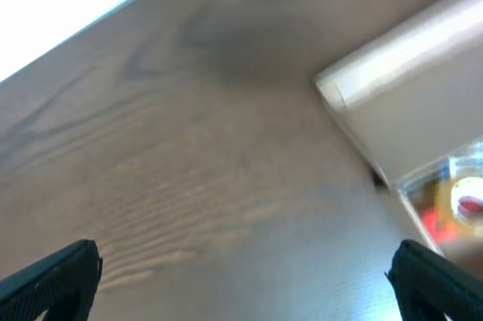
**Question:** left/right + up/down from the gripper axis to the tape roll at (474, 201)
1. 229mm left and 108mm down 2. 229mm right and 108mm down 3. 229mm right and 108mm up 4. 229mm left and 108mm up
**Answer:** 2.

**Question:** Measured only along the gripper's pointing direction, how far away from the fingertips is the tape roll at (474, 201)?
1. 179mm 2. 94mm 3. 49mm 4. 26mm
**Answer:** 1.

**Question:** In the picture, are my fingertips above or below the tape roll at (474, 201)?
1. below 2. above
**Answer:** 1.

